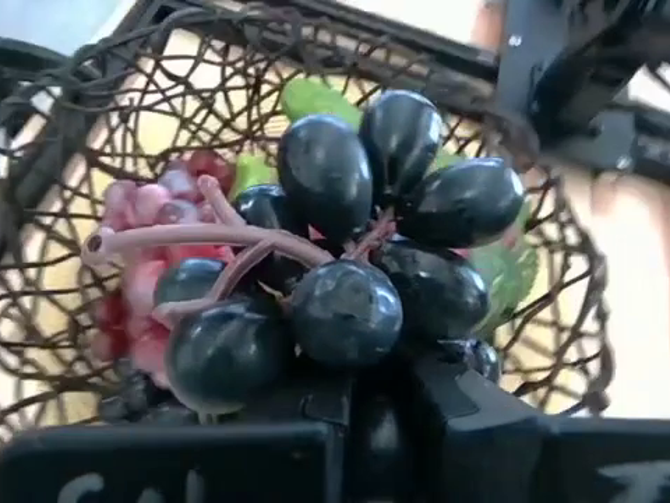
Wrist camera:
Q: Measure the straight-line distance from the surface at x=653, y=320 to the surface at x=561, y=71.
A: roughly 207 millimetres
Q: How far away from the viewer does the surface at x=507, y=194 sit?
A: roughly 96 millimetres
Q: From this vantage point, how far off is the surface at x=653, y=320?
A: roughly 343 millimetres
